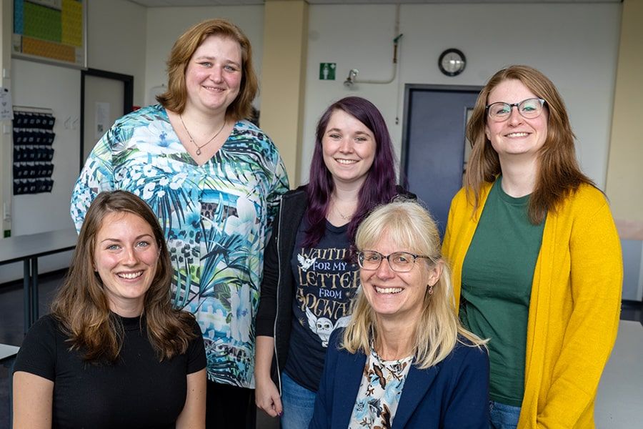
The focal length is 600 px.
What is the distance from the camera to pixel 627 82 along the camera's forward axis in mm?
5648

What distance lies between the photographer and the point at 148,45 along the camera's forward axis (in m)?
7.16

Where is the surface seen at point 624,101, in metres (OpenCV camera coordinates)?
(2.86, -1.06, 5.66)

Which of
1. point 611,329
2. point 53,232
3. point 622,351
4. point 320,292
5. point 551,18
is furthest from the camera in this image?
point 551,18

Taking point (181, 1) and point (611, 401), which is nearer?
point (611, 401)

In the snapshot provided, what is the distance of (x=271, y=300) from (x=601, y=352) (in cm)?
93

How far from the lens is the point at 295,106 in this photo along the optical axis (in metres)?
6.34

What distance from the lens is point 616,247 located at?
134cm

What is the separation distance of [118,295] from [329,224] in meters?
0.61

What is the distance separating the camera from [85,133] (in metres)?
6.32

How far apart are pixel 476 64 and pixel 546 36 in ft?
2.33

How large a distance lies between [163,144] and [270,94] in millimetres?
4726

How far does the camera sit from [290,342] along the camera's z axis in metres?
1.79

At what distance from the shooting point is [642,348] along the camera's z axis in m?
2.38

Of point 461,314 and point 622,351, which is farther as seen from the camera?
point 622,351

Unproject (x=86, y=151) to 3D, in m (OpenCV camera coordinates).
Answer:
(-2.49, -0.66, 6.38)

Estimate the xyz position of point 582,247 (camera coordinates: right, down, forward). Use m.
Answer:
(0.59, 0.08, 1.36)

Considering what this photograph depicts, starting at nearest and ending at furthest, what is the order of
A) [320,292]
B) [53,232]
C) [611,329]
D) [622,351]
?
1. [611,329]
2. [320,292]
3. [622,351]
4. [53,232]

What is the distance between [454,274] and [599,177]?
5.06 meters

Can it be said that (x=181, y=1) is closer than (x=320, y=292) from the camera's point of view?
No

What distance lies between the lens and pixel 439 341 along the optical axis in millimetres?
1429

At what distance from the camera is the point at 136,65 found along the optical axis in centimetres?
703

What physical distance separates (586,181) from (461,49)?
4.98 meters
